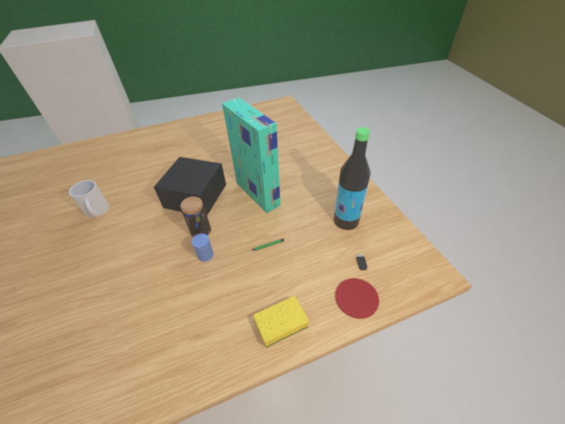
The real-world distance between the plug at 361,262 and the bottle at 353,184 is approximately 206 millimeters.
The distance from the camera to the plug at 361,262 is 771 millimeters.
A string stretched from the sponge at 280,321 to the spot at 349,189 would measure 355 millimeters.
A string stretched from the jar at 195,216 to the spot at 534,374 would measure 1571 millimeters.
The distance between the lens and the sponge at 280,321 is 648 millimeters.
